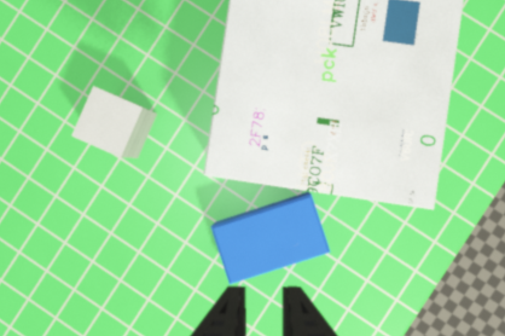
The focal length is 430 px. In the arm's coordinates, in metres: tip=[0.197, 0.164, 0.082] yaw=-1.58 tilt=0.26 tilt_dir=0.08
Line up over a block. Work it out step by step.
Block: pixel (269, 237)
Where the gripper would land: (268, 251)
Error right in the picture ~ 0.001 m
Error up in the picture ~ 0.006 m
Picture right, in the arm's axes = (cos(yaw), sin(yaw)) = (cos(-1.58), sin(-1.58)) = (-0.009, -1.000)
Picture up, in the arm's axes = (-sin(yaw), cos(yaw)) = (1.000, -0.009)
Move = error right * picture right + error up * picture up = 0.001 * (-0.009, -1.000) + 0.006 * (1.000, -0.009) = (0.006, -0.001) m
Goal = tip + move = (0.197, 0.164) + (0.006, -0.001) = (0.203, 0.163) m
Distance to move = sqrt(0.006**2 + (-0.001)**2) = 0.006 m
Lined up to begin with (within 0.02 m)? 0.006 < 0.02, so yes
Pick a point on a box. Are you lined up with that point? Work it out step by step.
Box: pixel (336, 73)
Where the gripper would land: (268, 251)
Error right in the picture ~ 0.027 m
Error up in the picture ~ 0.075 m
Picture right, in the arm's axes = (cos(yaw), sin(yaw)) = (cos(-1.58), sin(-1.58)) = (-0.009, -1.000)
Picture up, in the arm's axes = (-sin(yaw), cos(yaw)) = (1.000, -0.009)
Move = error right * picture right + error up * picture up = 0.027 * (-0.009, -1.000) + 0.075 * (1.000, -0.009) = (0.075, -0.028) m
Goal = tip + move = (0.197, 0.164) + (0.075, -0.028) = (0.272, 0.136) m
Distance to move = sqrt(0.075**2 + (-0.028)**2) = 0.080 m
Lined up (within 0.02 m)? 0.080 >= 0.02, so no
